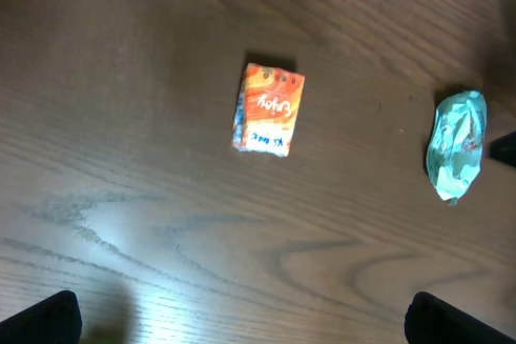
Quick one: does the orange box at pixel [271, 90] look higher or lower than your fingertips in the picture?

higher

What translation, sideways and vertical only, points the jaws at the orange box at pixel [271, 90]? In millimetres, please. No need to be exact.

26 mm to the right; 19 mm up

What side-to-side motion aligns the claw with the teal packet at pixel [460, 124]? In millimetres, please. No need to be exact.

229 mm to the right

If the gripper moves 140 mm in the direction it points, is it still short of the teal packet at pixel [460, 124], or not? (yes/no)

yes

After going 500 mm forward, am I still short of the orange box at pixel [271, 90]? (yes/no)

no

